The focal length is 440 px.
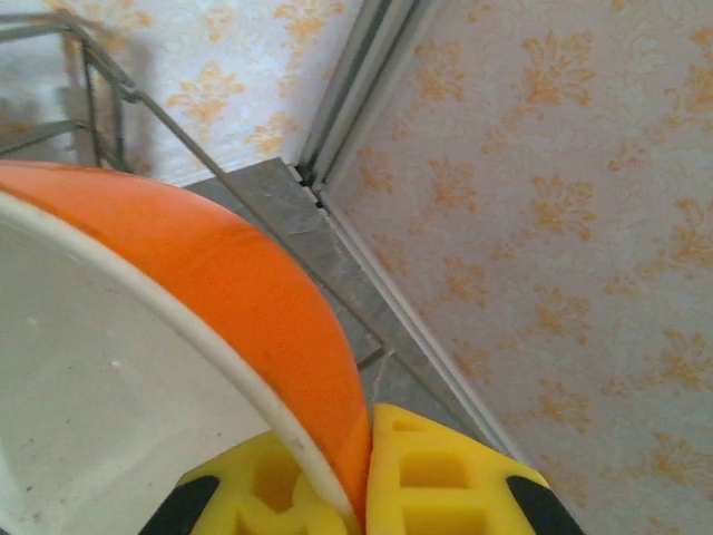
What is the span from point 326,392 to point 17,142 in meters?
0.283

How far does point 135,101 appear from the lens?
21.6cm

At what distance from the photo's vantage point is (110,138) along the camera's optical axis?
284 mm

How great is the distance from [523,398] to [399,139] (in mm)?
276

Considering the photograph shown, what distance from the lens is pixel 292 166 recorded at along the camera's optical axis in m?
0.466

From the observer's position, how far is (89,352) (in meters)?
0.117

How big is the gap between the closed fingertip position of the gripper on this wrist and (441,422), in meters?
0.308

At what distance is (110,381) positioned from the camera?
0.401 ft

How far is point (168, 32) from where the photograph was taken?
256mm

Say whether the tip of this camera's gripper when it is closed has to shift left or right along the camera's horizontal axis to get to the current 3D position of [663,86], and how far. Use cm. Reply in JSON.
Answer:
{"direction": "right", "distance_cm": 17.3}

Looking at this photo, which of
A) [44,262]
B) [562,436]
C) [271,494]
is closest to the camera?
[271,494]

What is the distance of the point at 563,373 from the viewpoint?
37.9 cm

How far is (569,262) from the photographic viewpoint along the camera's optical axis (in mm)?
333

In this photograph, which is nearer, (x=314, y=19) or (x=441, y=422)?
(x=314, y=19)

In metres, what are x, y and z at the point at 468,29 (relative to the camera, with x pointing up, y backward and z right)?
(0.170, -0.314, 0.078)

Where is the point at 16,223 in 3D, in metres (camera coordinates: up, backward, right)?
(0.005, -0.050, -0.040)

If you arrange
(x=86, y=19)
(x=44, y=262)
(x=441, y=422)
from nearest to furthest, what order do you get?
1. (x=44, y=262)
2. (x=86, y=19)
3. (x=441, y=422)

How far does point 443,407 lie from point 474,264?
0.131 meters

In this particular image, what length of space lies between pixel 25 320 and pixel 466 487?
0.107 metres

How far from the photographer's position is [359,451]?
0.068 metres

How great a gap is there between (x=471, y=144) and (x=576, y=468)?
31.8 cm

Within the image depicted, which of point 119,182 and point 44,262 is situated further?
point 44,262

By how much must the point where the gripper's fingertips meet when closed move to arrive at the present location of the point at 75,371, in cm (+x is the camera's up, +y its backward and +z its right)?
(0.6, -2.4, -7.8)

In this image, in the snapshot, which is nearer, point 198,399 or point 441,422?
point 198,399

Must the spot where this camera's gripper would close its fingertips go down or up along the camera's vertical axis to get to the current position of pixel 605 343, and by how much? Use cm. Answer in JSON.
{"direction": "down", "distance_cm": 2.7}

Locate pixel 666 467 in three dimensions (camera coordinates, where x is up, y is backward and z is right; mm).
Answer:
(-162, -343, 243)

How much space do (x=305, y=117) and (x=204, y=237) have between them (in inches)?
14.94
